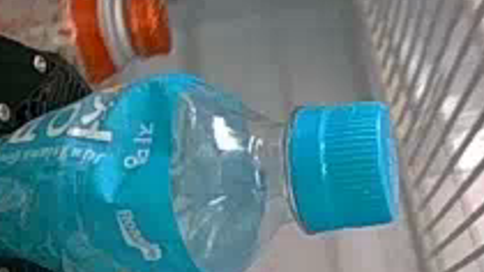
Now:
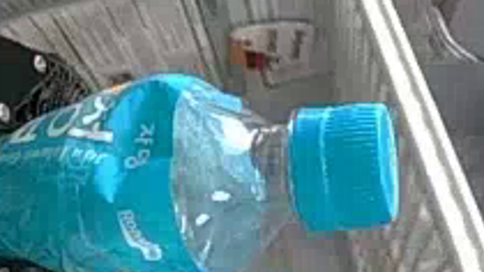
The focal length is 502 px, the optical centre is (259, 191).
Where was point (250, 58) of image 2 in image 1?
out of view
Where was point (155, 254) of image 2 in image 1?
moved
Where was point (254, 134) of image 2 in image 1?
moved
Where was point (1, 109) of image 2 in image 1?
moved
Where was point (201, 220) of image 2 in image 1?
moved
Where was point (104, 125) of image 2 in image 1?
moved
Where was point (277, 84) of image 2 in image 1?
out of view
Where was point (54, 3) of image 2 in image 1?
out of view
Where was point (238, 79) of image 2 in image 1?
out of view
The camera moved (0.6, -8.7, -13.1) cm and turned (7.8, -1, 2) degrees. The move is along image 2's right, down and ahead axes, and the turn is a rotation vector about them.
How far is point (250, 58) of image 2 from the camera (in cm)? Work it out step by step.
Same point in image 1: out of view, so can't triangulate
Depth by eye ≈ 42.0 cm
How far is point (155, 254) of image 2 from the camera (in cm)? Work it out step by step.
Same point in image 1: it moved, so can't triangulate
Depth by eye ≈ 11.5 cm
